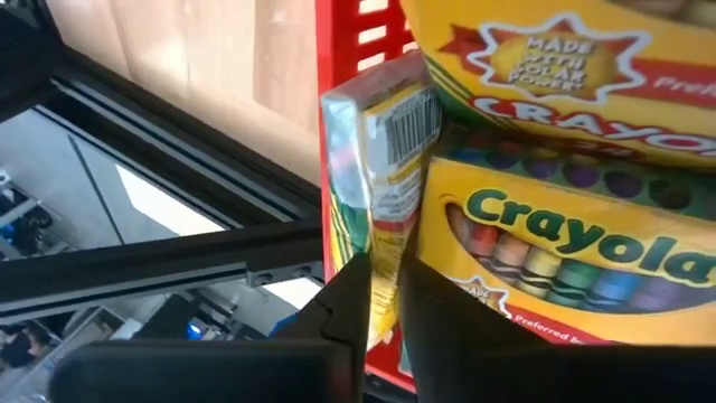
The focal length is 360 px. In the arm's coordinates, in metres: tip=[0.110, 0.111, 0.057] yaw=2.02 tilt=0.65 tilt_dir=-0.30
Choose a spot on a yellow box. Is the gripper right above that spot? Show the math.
Yellow box: pixel (571, 235)
Where the gripper would land: (456, 142)
Gap right in the image: about 0.041 m
Gap up in the image: about 0.023 m, after correcting for the viewing angle (in raw pixels, the point is below the landing spot)
Image right, in the arm's axes = (cos(yaw), sin(yaw)) = (cos(2.02), sin(2.02)) = (-0.434, 0.901)
Image up, in the arm's axes = (-sin(yaw), cos(yaw)) = (-0.901, -0.434)
Move = gap right * image right + gap up * image up = 0.041 * (-0.434, 0.901) + 0.023 * (-0.901, -0.434) = (-0.039, 0.027) m
New position = tip + move = (0.110, 0.111) + (-0.039, 0.027) = (0.071, 0.138) m
Distance to move = sqrt((-0.039)^2 + 0.027^2) = 0.047 m
Lined up (within 0.02 m)? 0.047 >= 0.02, so no
